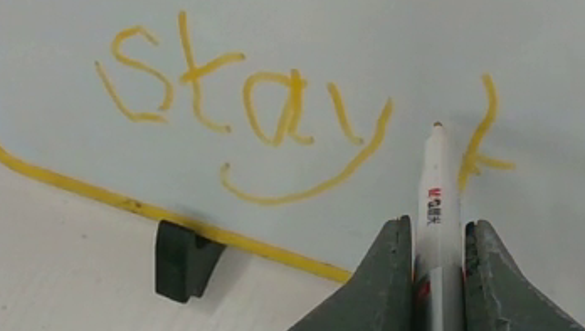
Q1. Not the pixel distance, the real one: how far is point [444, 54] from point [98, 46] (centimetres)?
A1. My estimate is 12.6 centimetres.

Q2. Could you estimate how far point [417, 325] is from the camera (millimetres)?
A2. It's roughly 111 millimetres from the lens.

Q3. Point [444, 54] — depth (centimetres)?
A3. Roughly 21.5 centimetres from the viewpoint.

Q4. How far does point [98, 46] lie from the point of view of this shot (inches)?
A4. Somewhere near 10.7 inches.

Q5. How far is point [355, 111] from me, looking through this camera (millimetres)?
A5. It's about 237 millimetres away.

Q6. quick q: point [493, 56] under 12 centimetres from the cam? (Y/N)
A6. N

